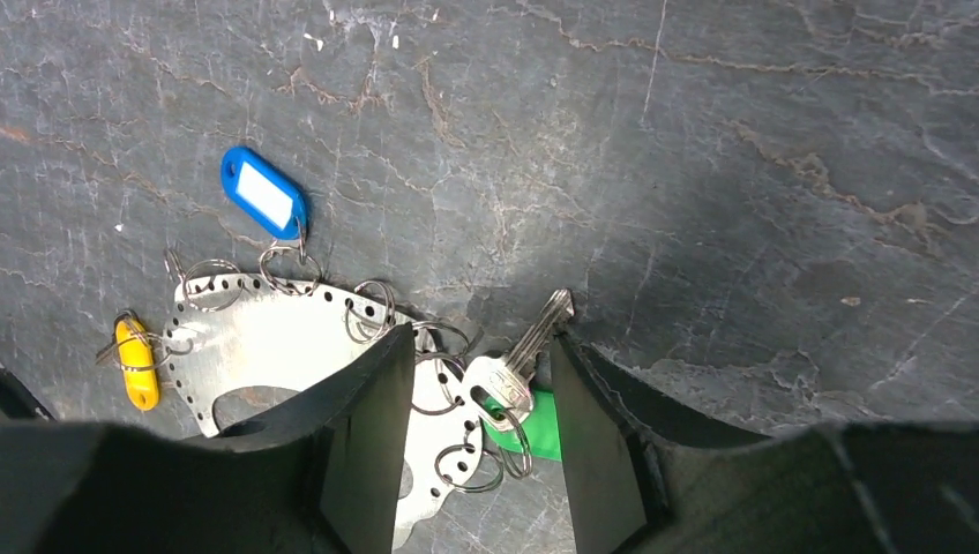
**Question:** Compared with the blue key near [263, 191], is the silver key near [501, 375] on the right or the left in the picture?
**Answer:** right

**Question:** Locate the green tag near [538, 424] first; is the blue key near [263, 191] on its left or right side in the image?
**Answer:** left

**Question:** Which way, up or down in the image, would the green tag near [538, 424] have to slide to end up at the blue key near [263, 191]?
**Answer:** up

